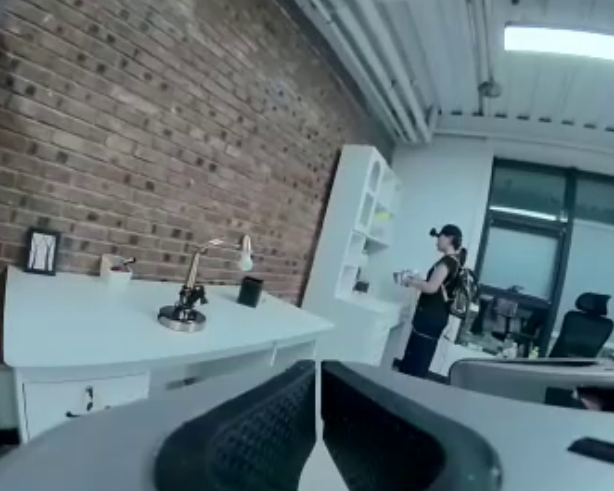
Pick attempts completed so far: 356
Which has more distance from the camera: the lamp near x=188, y=304 or the desk near x=76, y=327?
The lamp
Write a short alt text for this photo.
A tilted view of an office with a brick wall, white furniture and someone in a black cap standing by the shelves.
Tell me the distance from the viewpoint to the person near x=436, y=297.
2.16 m
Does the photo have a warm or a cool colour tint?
It has a cool, slightly blue-green tint.
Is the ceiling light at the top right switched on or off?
The ceiling light is switched on.
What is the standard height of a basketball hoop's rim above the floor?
10 feet (about 3.05 m)
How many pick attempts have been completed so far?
356 pick attempts have been completed so far.
